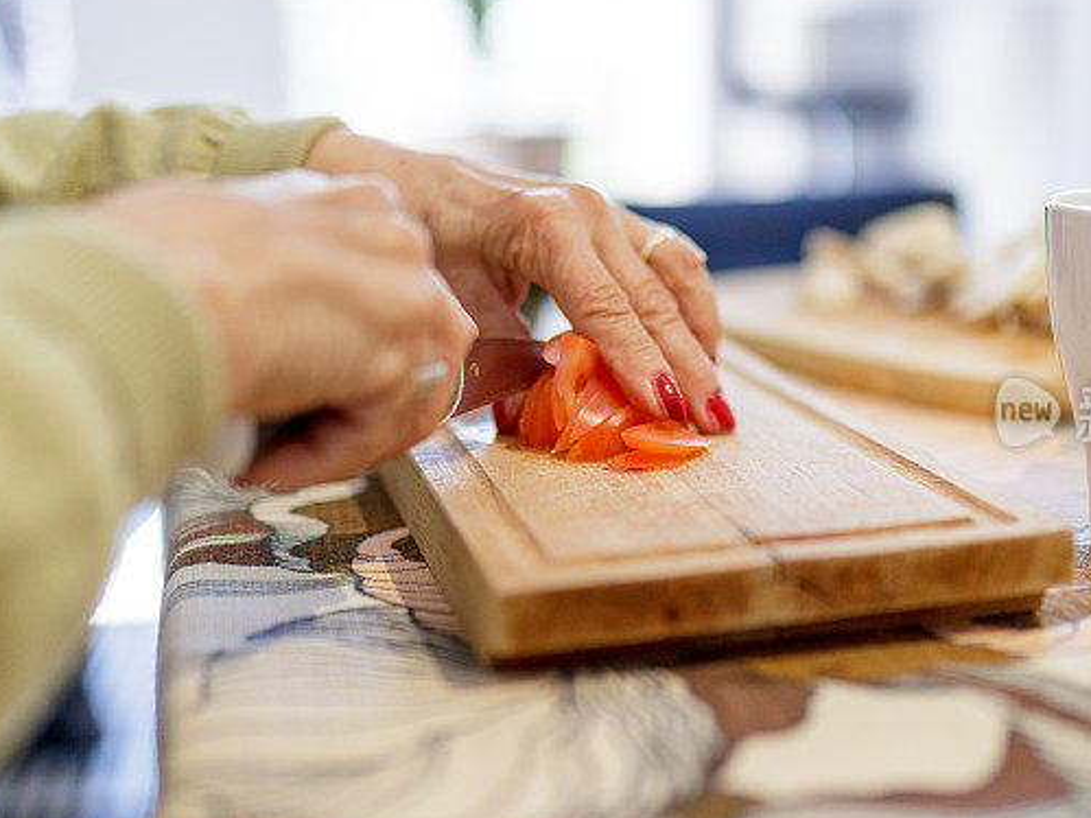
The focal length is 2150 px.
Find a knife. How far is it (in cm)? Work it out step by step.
Position in the image: (473, 392)
Edge pixels: (206, 458), (543, 357)
Size in the image = sqrt((543 - 206)**2 + (458 - 357)**2) = 352 px
Real size ~ 11.0 cm
Distance = focal length * real size / size in the image = 2150 * 11.0 / 352 = 67.2 cm
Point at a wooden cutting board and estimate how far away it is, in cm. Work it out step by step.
Position in the image: (711, 532)
Edge pixels: (416, 532), (1065, 532)
Size in the image = 1065 - 416 = 649 px
Real size ~ 16.4 cm
Distance = focal length * real size / size in the image = 2150 * 16.4 / 649 = 54.3 cm
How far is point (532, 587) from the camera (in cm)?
51.0
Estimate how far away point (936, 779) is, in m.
0.470
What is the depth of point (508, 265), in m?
0.708
